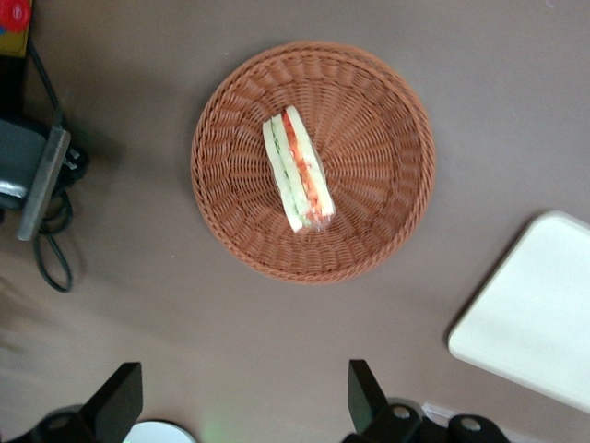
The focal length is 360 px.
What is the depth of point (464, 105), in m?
0.456
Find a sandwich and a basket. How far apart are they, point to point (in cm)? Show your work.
Sandwich: pixel (297, 169), depth ~ 39.5 cm
Basket: pixel (383, 137), depth ~ 46.1 cm
Difference across the image ~ 12.3 cm
Depth difference = 46.1 - 39.5 = 6.6 cm
Straight-line distance = sqrt(difference across the image**2 + depth difference**2) = sqrt(12.3**2 + 6.6**2) = 14.0 cm
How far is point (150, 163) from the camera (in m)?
0.486
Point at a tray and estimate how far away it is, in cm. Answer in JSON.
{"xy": [535, 324], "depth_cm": 56.4}
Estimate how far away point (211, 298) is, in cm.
55.7
